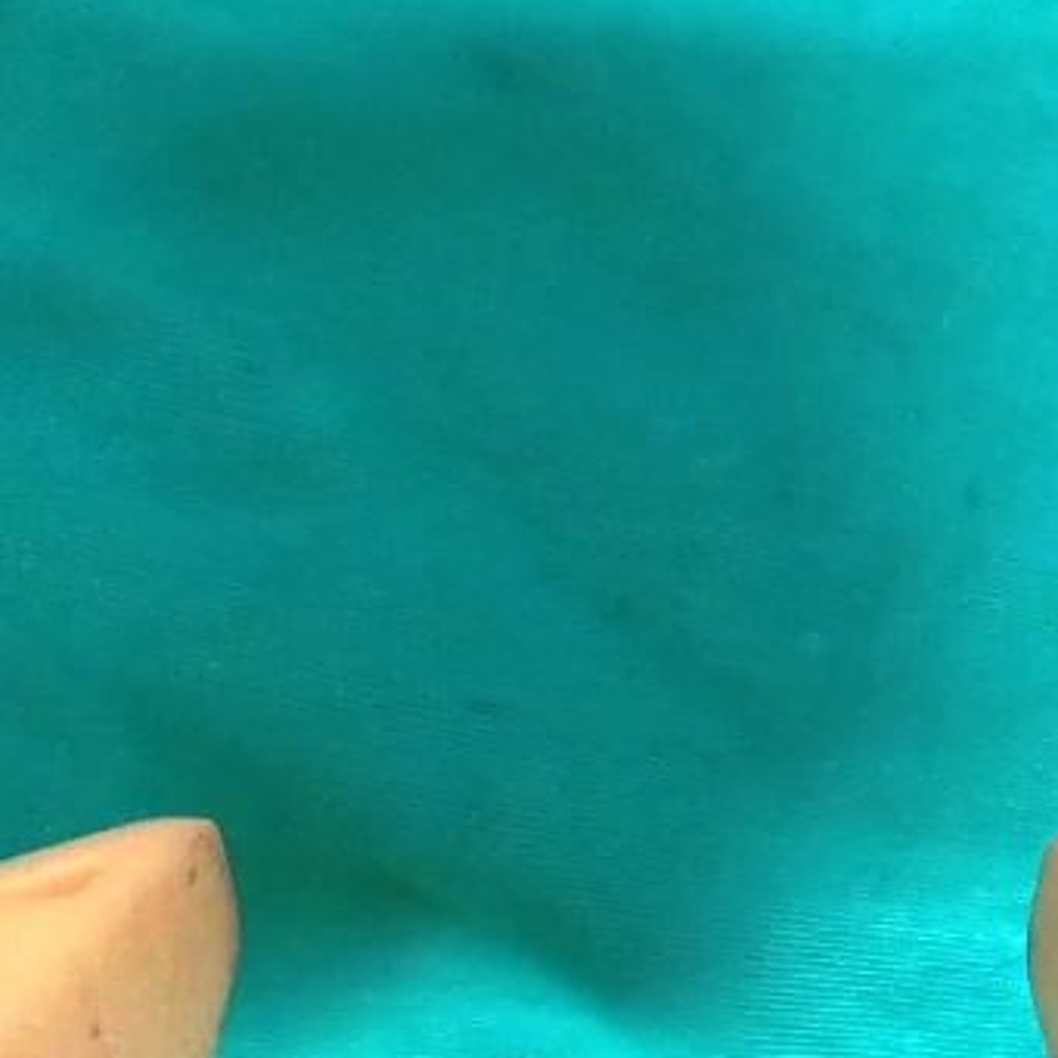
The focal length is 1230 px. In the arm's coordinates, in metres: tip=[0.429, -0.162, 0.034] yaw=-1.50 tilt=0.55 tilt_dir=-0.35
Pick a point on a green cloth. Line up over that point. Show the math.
Green cloth: pixel (656, 327)
Going straight down, the gripper lands at: (583, 825)
Gap right in the picture ≈ 0.006 m
Gap up in the picture ≈ 0.046 m
Picture right, in the arm's axes = (cos(yaw), sin(yaw)) = (cos(-1.50), sin(-1.50)) = (0.071, -0.997)
Picture up, in the arm's axes = (-sin(yaw), cos(yaw)) = (0.997, 0.071)
Move = gap right × picture right + gap up × picture up = 0.006 × (0.071, -0.997) + 0.046 × (0.997, 0.071) = (0.046, -0.003) m
Target = tip + move = (0.429, -0.162) + (0.046, -0.003) = (0.475, -0.165) m
Length of the move = √(0.046² + (-0.003)²) = 0.046 m
Lined up already (within 0.02 m)? 0.046 ≥ 0.02, so no
